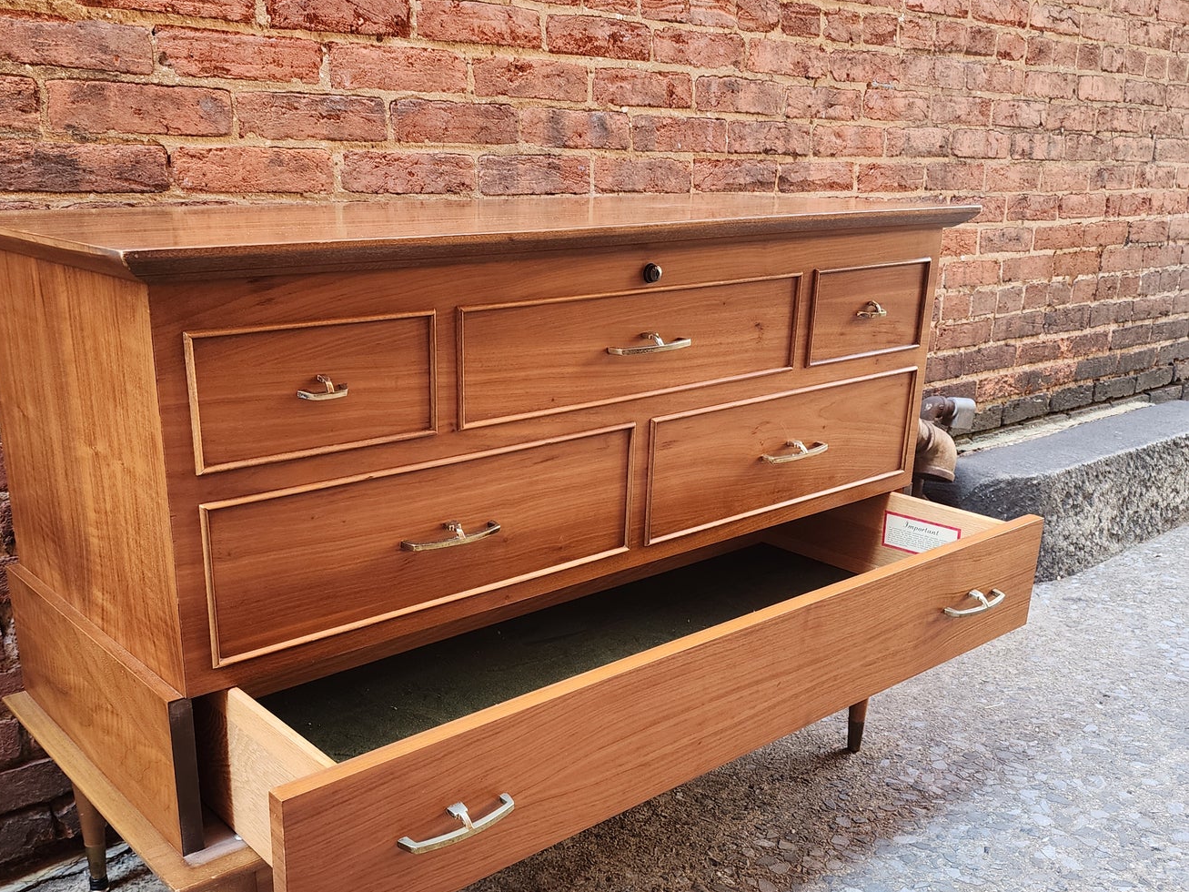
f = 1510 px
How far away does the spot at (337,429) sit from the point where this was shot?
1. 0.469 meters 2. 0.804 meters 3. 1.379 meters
3. 1.379 meters

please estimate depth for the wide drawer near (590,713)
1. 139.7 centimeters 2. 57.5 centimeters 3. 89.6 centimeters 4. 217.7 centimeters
1. 139.7 centimeters

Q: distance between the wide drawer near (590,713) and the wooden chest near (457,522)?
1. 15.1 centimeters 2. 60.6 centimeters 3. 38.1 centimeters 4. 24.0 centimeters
4. 24.0 centimeters

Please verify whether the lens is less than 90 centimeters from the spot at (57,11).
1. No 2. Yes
1. No

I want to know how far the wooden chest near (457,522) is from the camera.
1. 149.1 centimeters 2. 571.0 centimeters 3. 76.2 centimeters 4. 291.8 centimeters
1. 149.1 centimeters

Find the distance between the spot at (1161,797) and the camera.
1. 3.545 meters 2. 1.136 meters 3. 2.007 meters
3. 2.007 meters

